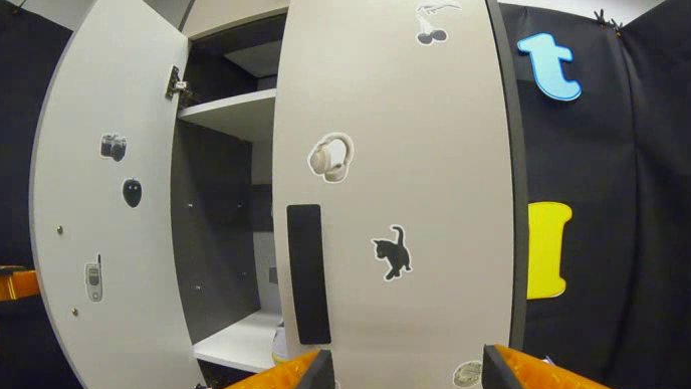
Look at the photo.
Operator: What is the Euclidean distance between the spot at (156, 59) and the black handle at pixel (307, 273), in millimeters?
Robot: It's about 424 mm.
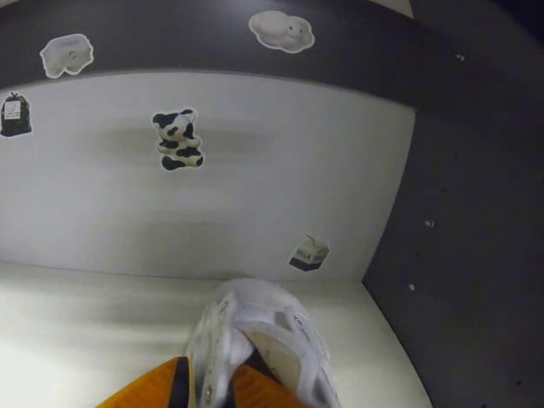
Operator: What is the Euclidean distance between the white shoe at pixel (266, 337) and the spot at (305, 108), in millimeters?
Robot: It's about 183 mm.
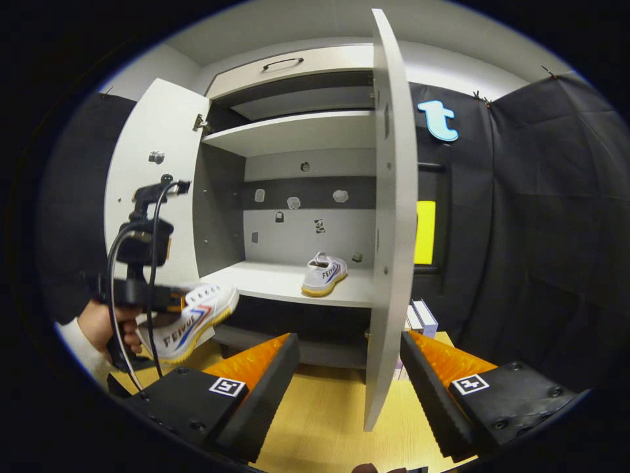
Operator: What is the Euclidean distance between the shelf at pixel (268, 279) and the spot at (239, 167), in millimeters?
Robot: It's about 465 mm.
